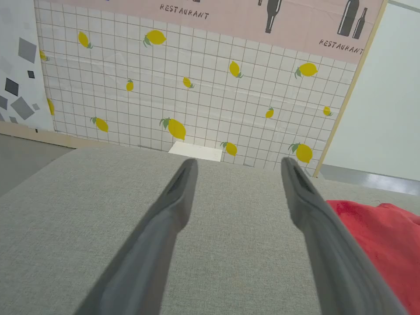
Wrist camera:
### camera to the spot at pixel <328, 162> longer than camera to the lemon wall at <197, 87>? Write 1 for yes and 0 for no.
1

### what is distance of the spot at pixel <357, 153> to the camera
113.3 cm

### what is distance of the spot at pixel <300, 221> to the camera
9.9 cm

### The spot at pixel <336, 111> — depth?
86.1 cm

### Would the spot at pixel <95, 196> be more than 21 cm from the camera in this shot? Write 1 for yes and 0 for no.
1

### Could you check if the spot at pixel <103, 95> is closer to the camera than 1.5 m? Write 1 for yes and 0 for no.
1

